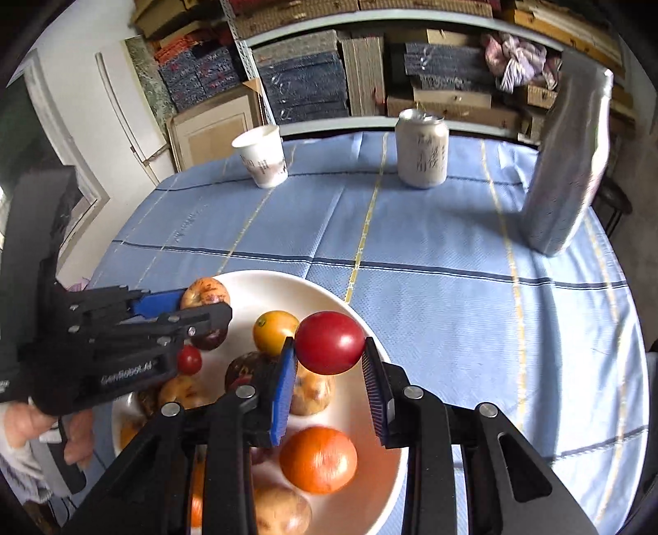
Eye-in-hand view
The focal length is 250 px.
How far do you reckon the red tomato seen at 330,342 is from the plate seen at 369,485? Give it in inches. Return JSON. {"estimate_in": 3.9}
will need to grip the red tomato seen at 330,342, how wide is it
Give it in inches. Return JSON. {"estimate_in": 1.2}
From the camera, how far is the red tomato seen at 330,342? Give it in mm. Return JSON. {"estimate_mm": 106}
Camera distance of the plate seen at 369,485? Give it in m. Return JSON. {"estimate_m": 0.114}
